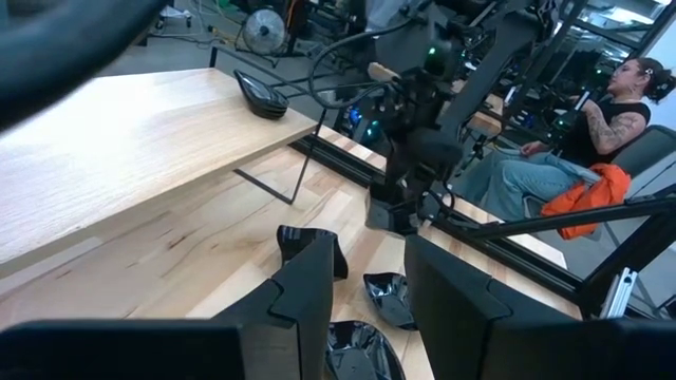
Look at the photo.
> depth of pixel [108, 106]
33.9 cm.
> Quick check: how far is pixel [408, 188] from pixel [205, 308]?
27.8 cm.
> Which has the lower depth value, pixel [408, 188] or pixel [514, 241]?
Pixel [408, 188].
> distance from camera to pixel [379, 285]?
44.9 cm.
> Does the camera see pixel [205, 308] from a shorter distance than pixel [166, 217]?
Yep.
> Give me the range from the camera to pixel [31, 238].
19.7 cm.
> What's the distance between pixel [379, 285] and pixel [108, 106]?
36.9 cm.
